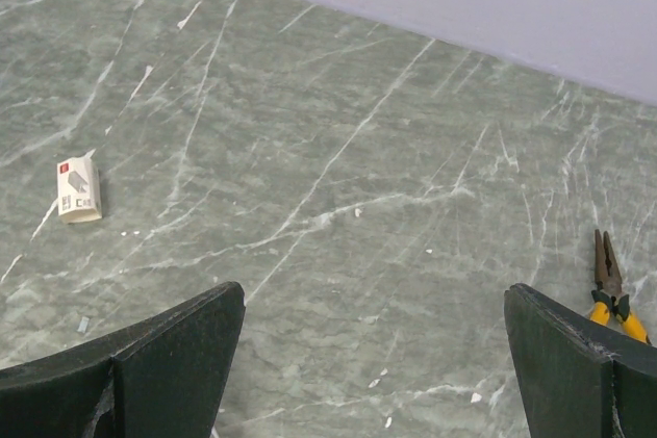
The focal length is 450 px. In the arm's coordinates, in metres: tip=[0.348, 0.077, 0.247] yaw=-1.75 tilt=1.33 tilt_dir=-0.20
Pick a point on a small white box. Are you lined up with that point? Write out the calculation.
Small white box: pixel (78, 173)
Where the gripper would land if lowered vertically: (356, 390)
Gap right in the image ≈ -0.251 m
Gap up in the image ≈ 0.174 m
Image right, in the arm's axes = (cos(yaw), sin(yaw)) = (cos(-1.75), sin(-1.75)) = (-0.178, -0.984)
Image up, in the arm's axes = (-sin(yaw), cos(yaw)) = (0.984, -0.178)
Move = gap right * image right + gap up * image up = -0.251 * (-0.178, -0.984) + 0.174 * (0.984, -0.178) = (0.216, 0.216) m
Goal = tip + move = (0.348, 0.077) + (0.216, 0.216) = (0.564, 0.293) m
Length of the move = sqrt(0.216^2 + 0.216^2) = 0.305 m
Lined up (within 0.02 m)? 0.305 >= 0.02, so no
